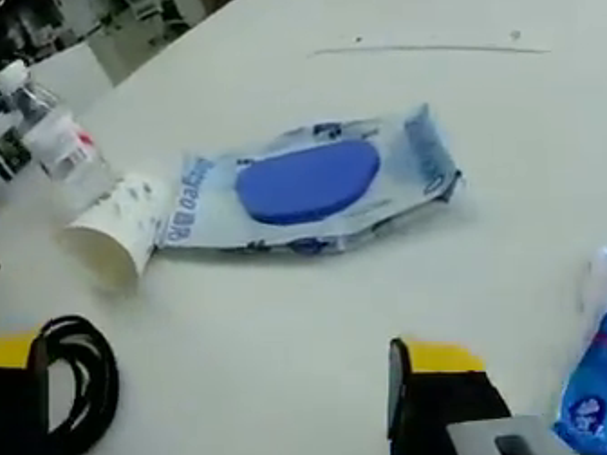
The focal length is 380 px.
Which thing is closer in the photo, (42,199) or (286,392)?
(286,392)

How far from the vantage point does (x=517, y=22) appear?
13.81 inches

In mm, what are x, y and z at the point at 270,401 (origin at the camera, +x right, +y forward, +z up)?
(-13, 180, -89)

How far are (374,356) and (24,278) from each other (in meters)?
0.340

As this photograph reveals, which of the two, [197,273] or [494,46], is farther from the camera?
[494,46]

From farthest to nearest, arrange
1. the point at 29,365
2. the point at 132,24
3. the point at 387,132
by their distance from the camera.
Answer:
the point at 132,24
the point at 387,132
the point at 29,365

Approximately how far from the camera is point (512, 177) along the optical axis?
0.226 meters

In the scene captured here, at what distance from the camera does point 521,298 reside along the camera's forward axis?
0.174m

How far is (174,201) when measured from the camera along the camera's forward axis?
0.284m

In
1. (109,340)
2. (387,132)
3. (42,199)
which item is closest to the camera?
(109,340)

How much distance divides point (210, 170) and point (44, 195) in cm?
29.4

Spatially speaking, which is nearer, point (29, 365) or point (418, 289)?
point (29, 365)

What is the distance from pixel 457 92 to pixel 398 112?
0.065 meters

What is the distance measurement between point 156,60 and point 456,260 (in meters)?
0.731

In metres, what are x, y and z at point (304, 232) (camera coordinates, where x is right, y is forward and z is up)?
(0.001, 0.241, -0.003)

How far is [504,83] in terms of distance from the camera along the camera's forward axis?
289 mm

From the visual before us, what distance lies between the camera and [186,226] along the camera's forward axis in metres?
0.273

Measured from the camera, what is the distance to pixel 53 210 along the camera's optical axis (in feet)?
1.282

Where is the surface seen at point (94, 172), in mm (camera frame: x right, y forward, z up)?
(-187, 305, 47)

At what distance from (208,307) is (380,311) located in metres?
0.106

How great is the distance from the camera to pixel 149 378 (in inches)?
8.07

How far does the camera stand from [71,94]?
170.0 cm

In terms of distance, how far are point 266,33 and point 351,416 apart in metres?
0.577
